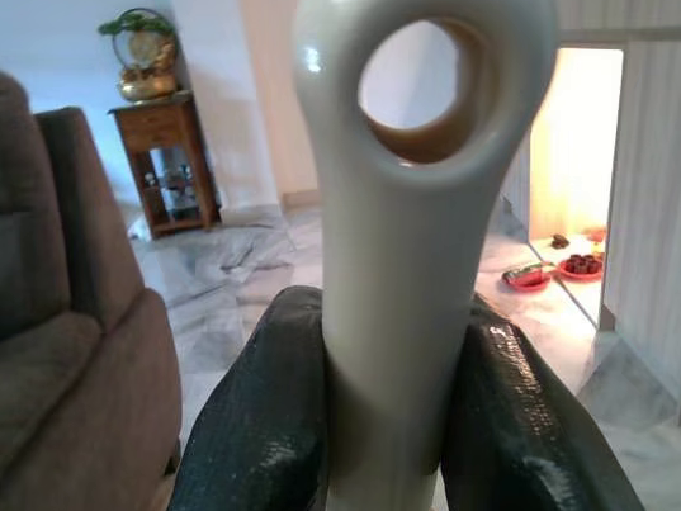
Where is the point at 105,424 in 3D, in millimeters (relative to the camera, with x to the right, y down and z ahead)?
(-377, 271, 824)

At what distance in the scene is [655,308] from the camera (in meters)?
1.18

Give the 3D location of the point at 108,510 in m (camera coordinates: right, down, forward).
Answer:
(-0.370, 0.407, 0.813)

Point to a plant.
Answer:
(143, 23)

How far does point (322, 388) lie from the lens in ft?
0.23

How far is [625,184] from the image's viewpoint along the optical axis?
125.9 centimetres

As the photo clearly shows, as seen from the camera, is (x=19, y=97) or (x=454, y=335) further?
(x=19, y=97)

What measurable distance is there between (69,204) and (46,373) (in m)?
0.29

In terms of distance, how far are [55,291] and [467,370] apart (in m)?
0.91

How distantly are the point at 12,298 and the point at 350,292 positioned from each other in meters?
0.89

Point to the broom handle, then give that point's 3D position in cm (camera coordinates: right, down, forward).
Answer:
(420, 222), at (0.9, -0.4, 5.9)

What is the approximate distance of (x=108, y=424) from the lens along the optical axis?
827 mm

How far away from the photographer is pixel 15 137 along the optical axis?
0.81 metres

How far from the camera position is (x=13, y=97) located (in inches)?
32.10

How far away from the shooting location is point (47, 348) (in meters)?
0.78

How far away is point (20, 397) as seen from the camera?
72.2 centimetres

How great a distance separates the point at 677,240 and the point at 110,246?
1123 mm

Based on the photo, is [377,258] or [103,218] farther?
[103,218]

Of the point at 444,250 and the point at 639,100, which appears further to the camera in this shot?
the point at 639,100
